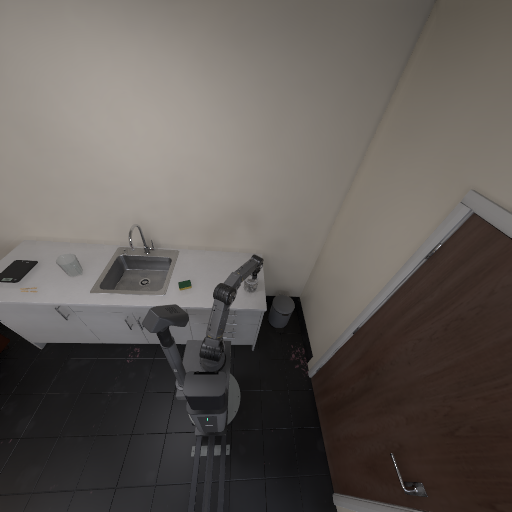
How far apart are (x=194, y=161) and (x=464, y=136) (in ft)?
4.552

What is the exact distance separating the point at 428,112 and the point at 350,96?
43.2 cm

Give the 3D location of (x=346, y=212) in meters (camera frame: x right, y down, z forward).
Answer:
(0.709, -0.341, 1.633)

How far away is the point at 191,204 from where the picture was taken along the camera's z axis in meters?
1.653

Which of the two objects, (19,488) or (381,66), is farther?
(19,488)

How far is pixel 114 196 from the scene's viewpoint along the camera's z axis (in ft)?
5.184

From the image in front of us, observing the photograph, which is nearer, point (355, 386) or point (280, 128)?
point (280, 128)

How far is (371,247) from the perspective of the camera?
131.4cm

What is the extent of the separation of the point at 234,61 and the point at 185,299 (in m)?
1.498

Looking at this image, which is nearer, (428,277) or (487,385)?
(487,385)

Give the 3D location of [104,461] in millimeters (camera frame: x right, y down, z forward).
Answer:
(-1136, 1540, 1561)

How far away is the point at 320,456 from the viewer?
172.4 centimetres

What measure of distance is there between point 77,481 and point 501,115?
3.042 m

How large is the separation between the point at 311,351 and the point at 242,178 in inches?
70.69

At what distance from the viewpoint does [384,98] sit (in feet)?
3.998

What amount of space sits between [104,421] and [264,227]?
2096 millimetres

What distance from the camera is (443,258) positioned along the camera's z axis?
86.4 cm

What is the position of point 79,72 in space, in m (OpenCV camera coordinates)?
(-0.923, -0.959, 1.089)

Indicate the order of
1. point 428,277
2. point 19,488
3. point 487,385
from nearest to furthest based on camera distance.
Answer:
point 487,385 → point 428,277 → point 19,488

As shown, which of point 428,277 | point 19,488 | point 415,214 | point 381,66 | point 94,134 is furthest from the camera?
point 19,488

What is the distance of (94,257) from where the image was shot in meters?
1.774

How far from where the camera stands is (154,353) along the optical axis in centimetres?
213.3

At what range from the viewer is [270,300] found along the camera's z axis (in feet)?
8.661
